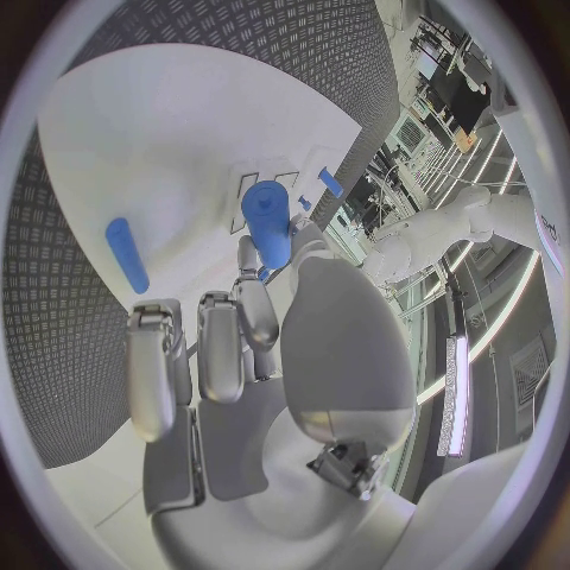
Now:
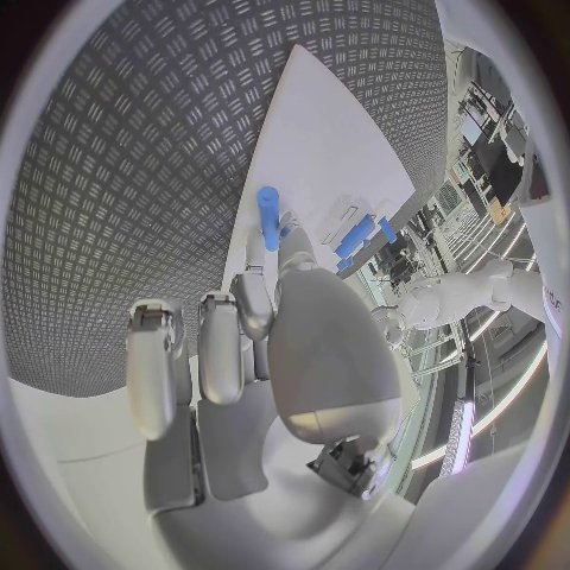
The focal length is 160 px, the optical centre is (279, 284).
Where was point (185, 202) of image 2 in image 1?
[49, 285]
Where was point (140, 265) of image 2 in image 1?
[53, 344]
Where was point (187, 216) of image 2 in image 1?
[58, 293]
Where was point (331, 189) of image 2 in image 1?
[201, 169]
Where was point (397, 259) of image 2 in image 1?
[366, 207]
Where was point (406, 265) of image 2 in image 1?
[377, 210]
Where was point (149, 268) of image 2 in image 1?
[61, 343]
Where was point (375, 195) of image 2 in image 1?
[293, 146]
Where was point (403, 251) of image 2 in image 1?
[371, 197]
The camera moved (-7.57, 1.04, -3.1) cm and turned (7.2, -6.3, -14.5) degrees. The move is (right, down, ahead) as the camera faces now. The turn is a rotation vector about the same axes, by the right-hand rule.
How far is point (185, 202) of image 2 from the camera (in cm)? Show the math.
In image 1: (49, 285)
Lens distortion: too large to triangulate
Depth by eye ≈ 8.1 cm
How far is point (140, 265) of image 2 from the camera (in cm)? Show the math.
In image 1: (53, 344)
Lens distortion: too large to triangulate
Depth by eye ≈ 9.1 cm
